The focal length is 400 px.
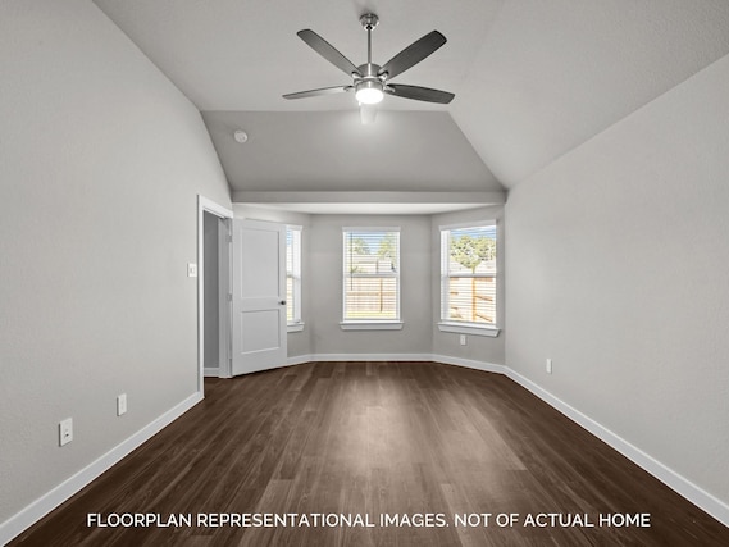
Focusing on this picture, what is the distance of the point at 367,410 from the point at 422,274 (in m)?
2.59

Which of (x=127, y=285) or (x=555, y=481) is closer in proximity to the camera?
(x=555, y=481)

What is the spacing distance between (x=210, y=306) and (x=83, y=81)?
2.98 meters

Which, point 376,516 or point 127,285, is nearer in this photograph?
point 376,516

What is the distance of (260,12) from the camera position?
8.61 ft

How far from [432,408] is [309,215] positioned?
10.7 feet

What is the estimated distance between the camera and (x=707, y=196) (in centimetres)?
206

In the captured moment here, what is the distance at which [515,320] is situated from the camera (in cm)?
467

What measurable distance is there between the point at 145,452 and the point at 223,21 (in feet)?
9.80

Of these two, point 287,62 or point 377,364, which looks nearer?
point 287,62

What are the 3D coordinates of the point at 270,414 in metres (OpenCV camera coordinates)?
(-0.82, 1.24, 3.57)

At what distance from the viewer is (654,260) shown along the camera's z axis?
244 centimetres

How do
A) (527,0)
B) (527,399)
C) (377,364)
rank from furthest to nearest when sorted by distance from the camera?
(377,364) → (527,399) → (527,0)

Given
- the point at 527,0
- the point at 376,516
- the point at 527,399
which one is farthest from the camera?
the point at 527,399

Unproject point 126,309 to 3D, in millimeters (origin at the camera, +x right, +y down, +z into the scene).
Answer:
(-1633, 246, 2789)

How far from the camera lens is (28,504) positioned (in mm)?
1986

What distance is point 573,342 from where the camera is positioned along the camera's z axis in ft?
11.1

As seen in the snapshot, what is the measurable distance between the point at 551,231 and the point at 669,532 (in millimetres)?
2520

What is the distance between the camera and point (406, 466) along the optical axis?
2.57m

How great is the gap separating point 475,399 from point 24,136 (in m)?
3.91

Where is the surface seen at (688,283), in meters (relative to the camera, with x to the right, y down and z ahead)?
(1.78, 0.06, 2.19)

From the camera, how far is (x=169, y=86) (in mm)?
3447

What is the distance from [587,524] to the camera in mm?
1956
